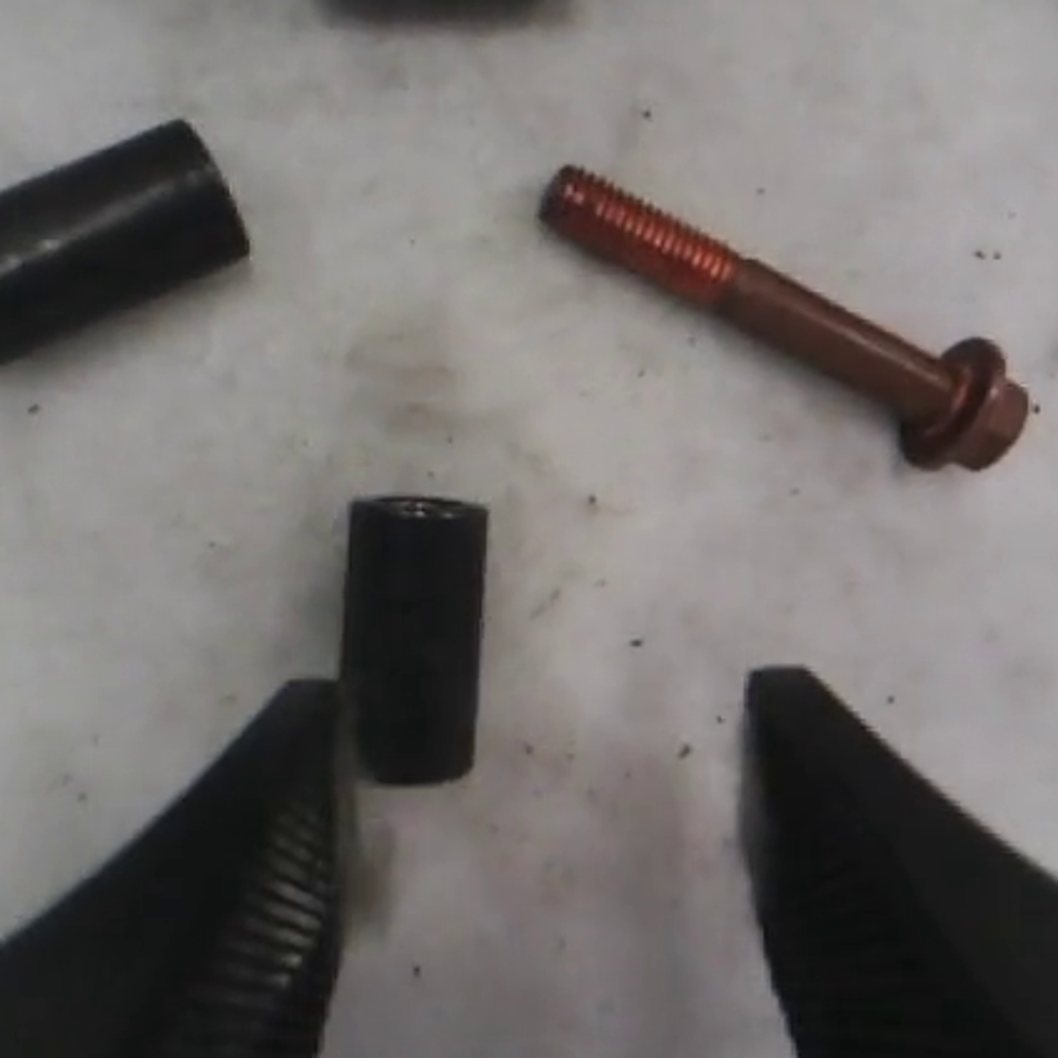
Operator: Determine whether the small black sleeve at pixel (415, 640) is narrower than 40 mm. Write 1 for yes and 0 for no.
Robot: 1
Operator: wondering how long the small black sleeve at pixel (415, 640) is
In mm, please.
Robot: 35 mm
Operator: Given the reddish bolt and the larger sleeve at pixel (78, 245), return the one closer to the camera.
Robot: The larger sleeve
